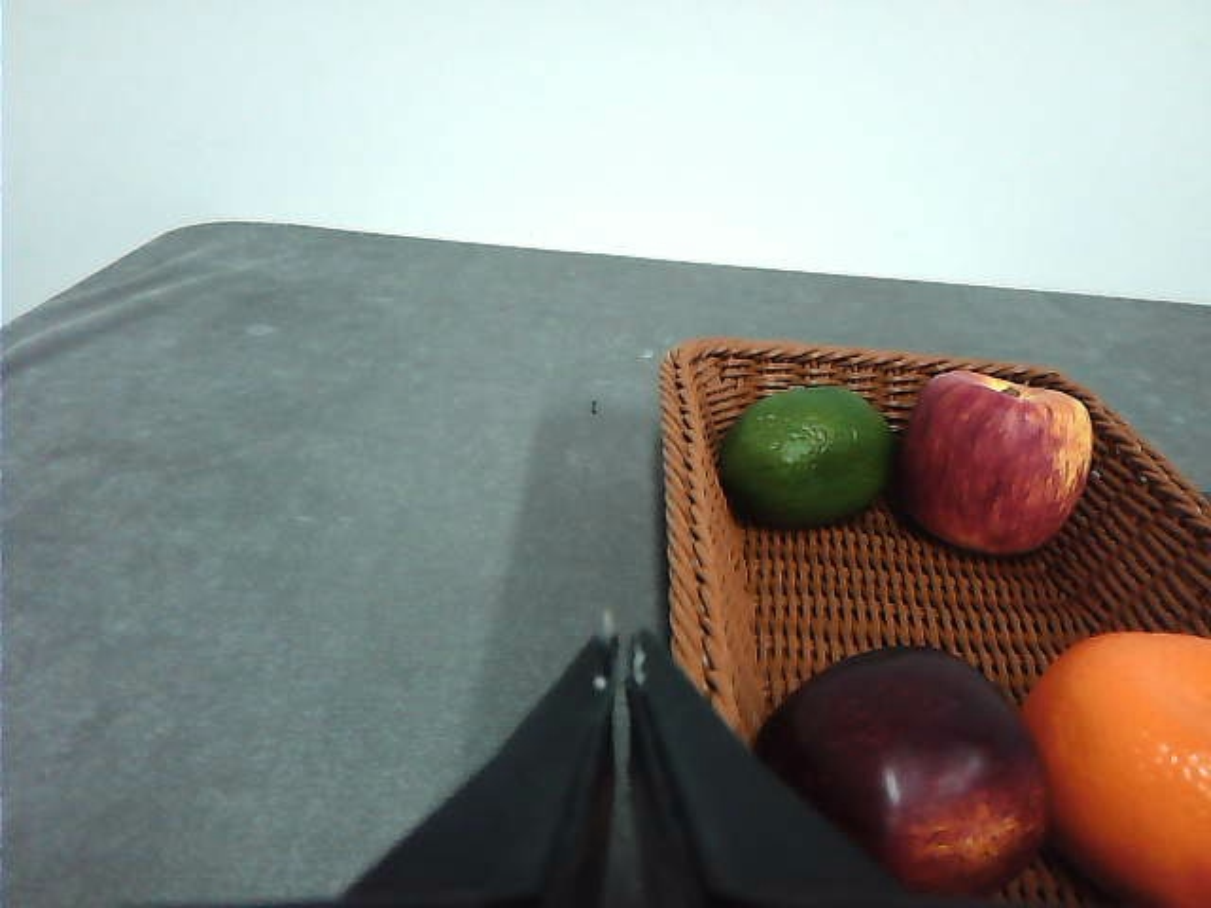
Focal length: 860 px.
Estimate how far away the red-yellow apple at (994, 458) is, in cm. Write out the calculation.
True span ≈ 6.8 cm
Edge pixels: (974, 550), (1011, 383)
Span in pixels = sqrt((1011 - 974)^2 + (550 - 383)^2) = 171 px
Distance = focal length * true span / span in pixels = 860 * 6.8 / 171 = 34.2 cm
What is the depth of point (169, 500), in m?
0.365
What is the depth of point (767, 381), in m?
0.407
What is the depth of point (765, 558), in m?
0.348
